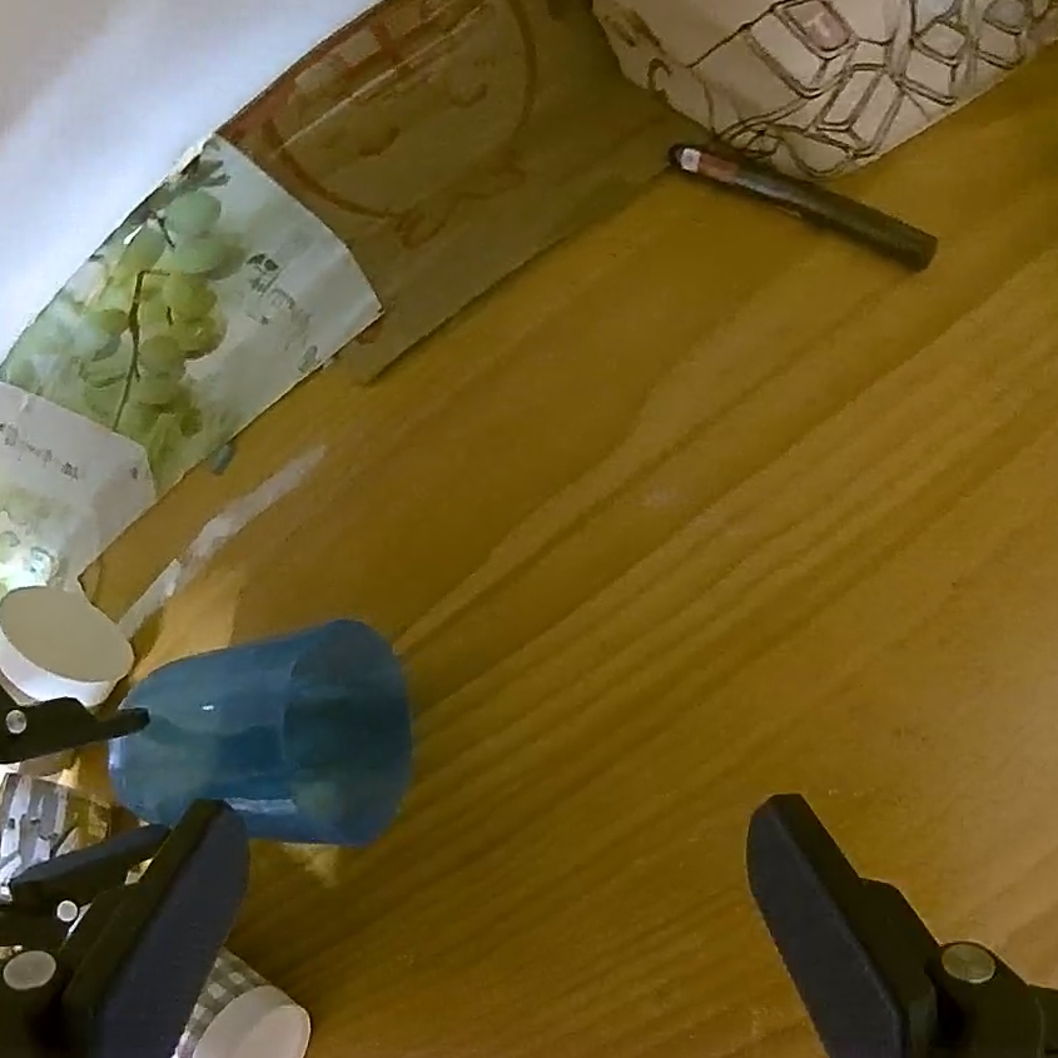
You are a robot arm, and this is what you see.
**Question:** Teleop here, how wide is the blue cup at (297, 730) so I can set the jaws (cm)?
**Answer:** 5.9 cm

